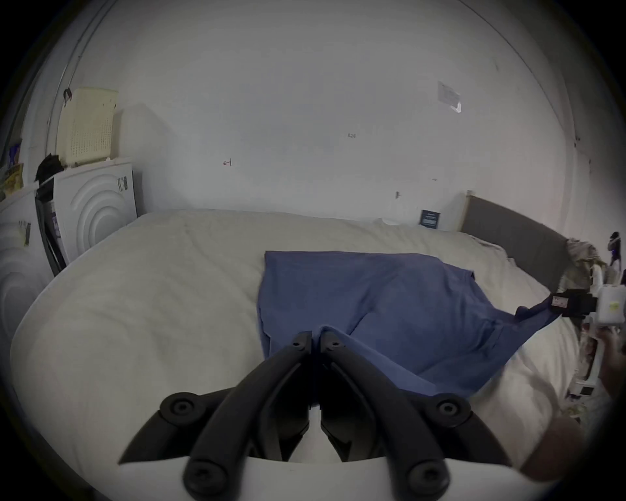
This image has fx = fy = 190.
**Question:** What distance separates point [306, 143] from the camera in cm? Digits only.
**Answer:** 86.0

**Question:** Depth of point [391, 98] from the viewer in cm? Digits only.
**Answer:** 75.8

**Question:** Out of point [347, 231] and point [182, 271], which is closer in?
**Answer:** point [182, 271]

**Question:** Report the depth value at point [290, 109]. In cm, please. Digits only.
**Answer:** 76.9

